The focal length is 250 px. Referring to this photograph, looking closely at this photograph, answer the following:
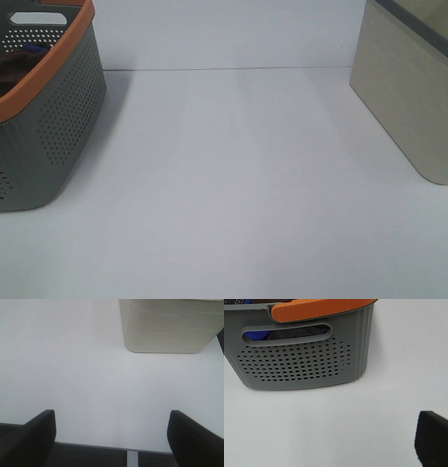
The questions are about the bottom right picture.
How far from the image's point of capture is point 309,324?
12.20 inches

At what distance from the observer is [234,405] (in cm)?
43.3

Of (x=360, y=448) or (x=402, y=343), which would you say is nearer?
(x=360, y=448)

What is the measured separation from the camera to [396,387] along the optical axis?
1.438 feet

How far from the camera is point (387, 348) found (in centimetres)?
49.6

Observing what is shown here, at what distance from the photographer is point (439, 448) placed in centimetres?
10.8

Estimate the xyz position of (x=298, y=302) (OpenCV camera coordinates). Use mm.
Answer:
(-43, -92, 282)

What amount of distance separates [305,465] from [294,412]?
89mm

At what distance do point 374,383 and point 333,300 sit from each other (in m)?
0.199

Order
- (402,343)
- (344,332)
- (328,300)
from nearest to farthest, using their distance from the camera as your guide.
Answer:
(328,300)
(344,332)
(402,343)

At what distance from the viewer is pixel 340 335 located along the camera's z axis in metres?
0.344

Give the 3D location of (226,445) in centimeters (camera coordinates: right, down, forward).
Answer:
(-17.0, 9.7, 39.0)

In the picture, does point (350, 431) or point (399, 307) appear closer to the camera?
point (350, 431)

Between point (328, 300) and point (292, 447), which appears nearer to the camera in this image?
point (328, 300)

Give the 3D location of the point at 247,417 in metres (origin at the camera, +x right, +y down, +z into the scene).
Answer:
(-0.149, 0.057, 0.417)

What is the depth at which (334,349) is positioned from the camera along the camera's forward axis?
1.202 feet

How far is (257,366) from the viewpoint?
385 mm

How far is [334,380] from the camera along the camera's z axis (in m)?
0.429

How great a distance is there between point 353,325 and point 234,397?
0.255 meters

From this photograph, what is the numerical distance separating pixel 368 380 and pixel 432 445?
34.1 cm

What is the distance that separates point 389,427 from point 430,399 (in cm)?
8.6

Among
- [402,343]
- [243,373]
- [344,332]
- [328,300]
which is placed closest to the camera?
[328,300]

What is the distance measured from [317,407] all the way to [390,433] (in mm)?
121
